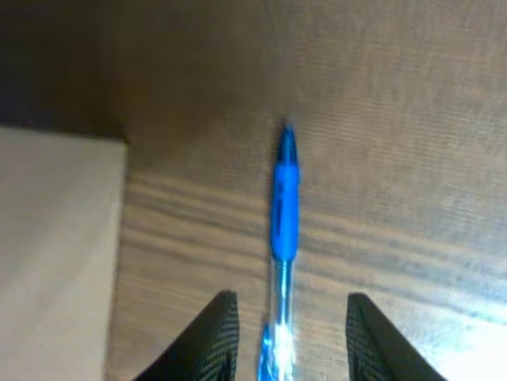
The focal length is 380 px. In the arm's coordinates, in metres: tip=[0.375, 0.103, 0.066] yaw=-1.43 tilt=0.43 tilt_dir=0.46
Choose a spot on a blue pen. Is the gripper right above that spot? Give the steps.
Blue pen: at (286, 207)
Going straight down, the gripper lands at: (318, 244)
Gap right in the image: about -0.013 m
Gap up in the image: about 0.017 m
Image right, in the arm's axes = (cos(yaw), sin(yaw)) = (cos(-1.43), sin(-1.43)) = (0.140, -0.990)
Image up, in the arm's axes = (-sin(yaw), cos(yaw)) = (0.990, 0.140)
Move = gap right * image right + gap up * image up = -0.013 * (0.140, -0.990) + 0.017 * (0.990, 0.140) = (0.015, 0.015) m
Target = tip + move = (0.375, 0.103) + (0.015, 0.015) = (0.390, 0.118) m
Length of the move = sqrt(0.015^2 + 0.015^2) = 0.021 m
Lined up (within 0.02 m)? 0.021 >= 0.02, so no
